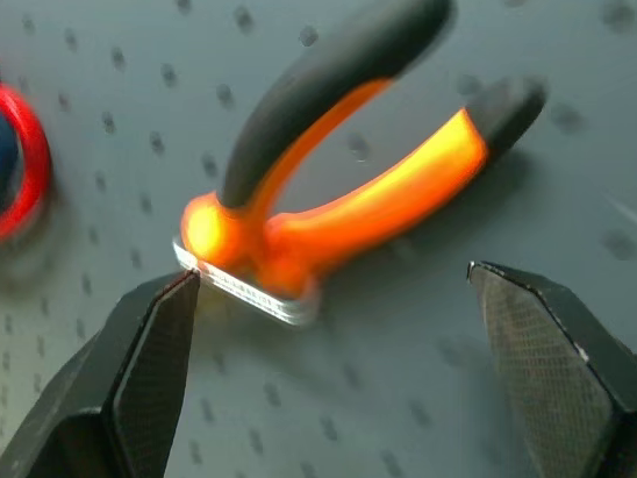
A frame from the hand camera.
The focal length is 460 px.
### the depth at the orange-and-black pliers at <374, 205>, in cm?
12.0

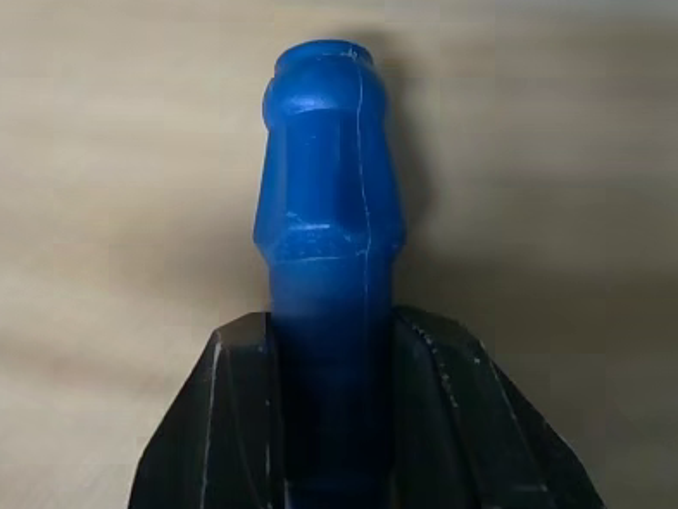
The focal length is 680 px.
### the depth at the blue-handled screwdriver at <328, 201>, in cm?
9.2

